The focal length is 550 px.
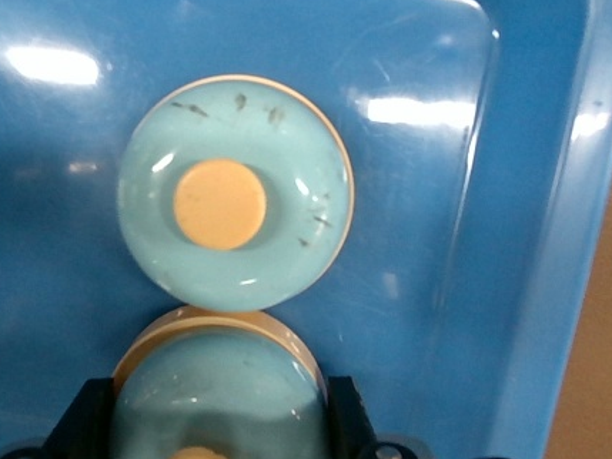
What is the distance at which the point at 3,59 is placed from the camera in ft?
0.50

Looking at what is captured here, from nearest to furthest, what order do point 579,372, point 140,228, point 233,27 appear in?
point 140,228, point 233,27, point 579,372

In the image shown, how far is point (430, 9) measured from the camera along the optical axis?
0.504 ft

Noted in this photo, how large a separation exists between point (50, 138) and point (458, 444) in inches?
5.60

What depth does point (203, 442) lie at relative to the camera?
5.10 inches

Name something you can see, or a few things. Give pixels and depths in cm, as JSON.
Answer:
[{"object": "blue bell", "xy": [213, 419], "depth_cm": 13.1}]

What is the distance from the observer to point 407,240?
16.3cm

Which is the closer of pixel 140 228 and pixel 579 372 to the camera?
pixel 140 228

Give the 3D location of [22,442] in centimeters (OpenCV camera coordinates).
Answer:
(-9.0, 6.7, 16.9)

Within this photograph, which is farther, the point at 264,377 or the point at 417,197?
the point at 417,197

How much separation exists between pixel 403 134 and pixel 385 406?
81mm

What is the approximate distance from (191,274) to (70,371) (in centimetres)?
6.9

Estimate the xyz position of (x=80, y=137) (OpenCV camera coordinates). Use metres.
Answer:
(-0.067, -0.027, 0.157)

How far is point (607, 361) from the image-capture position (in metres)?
0.17

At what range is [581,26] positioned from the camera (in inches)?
5.16

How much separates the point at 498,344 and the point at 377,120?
0.220 feet

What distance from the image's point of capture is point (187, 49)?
154 millimetres

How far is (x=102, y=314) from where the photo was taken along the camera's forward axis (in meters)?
0.17
